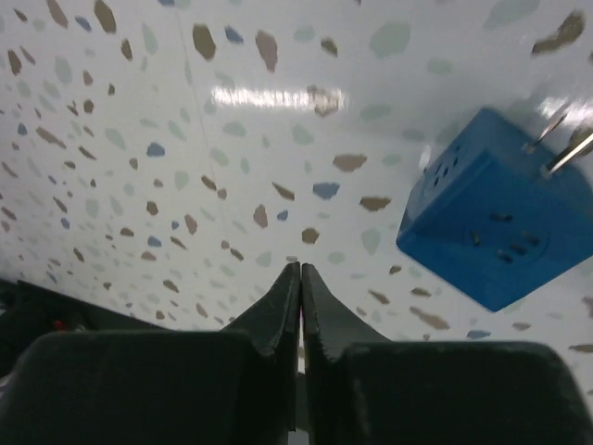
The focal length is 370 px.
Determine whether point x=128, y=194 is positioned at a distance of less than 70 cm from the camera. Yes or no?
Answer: Yes
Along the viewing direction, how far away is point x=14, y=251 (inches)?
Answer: 18.7 in from the camera.
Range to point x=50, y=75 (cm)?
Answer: Looks like 26.9 cm.
